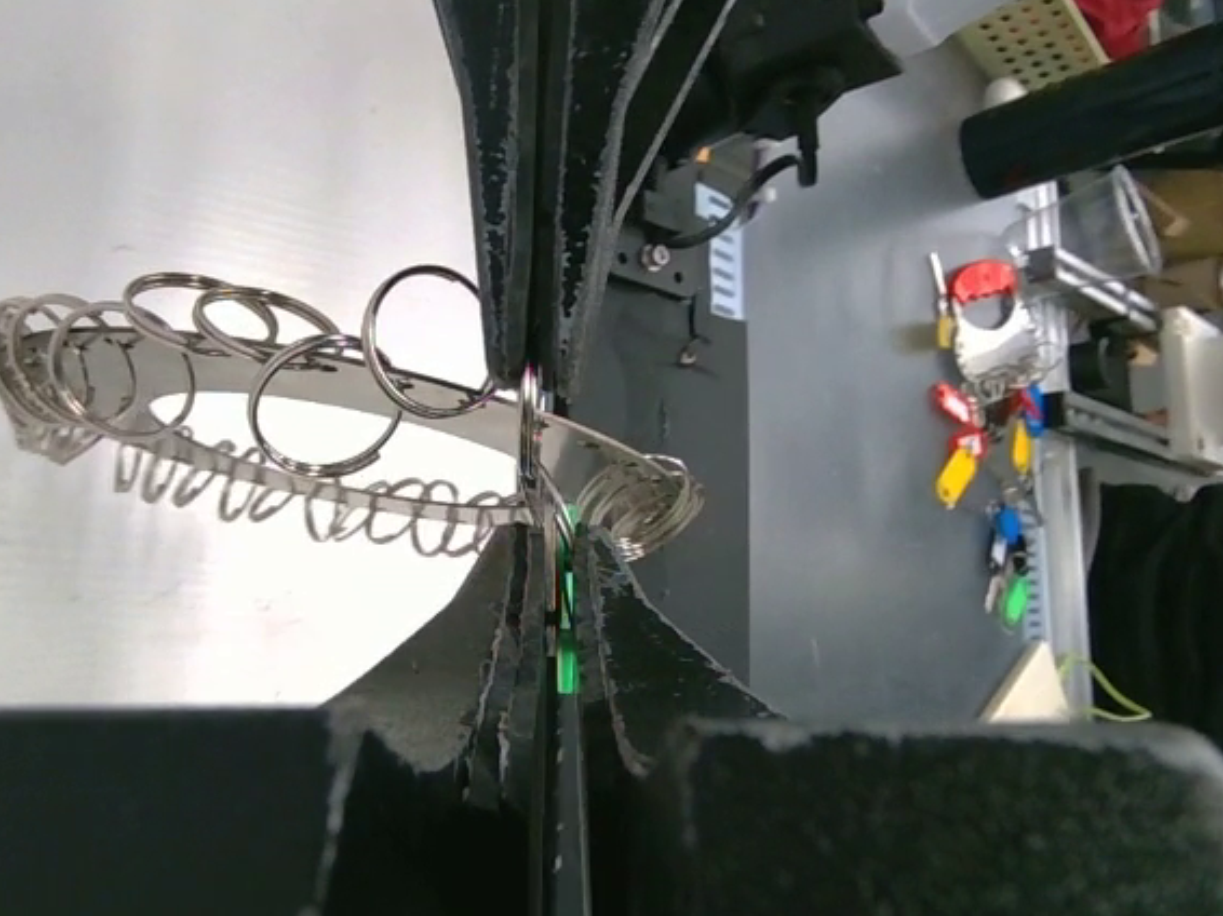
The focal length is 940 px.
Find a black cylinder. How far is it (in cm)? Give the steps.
Position in the image: (1217, 76)
Endpoints: (1119, 63), (1147, 147)
Size in pixels = sqrt((1147 - 1119)^2 + (147 - 63)^2) = 89 px
Physical size: about 6.2 cm
Distance = focal length * physical size / size in pixels = 940 * 6.2 / 89 = 65.5 cm
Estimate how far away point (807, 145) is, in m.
0.44
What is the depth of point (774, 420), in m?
0.53
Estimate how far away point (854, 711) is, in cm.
55.2
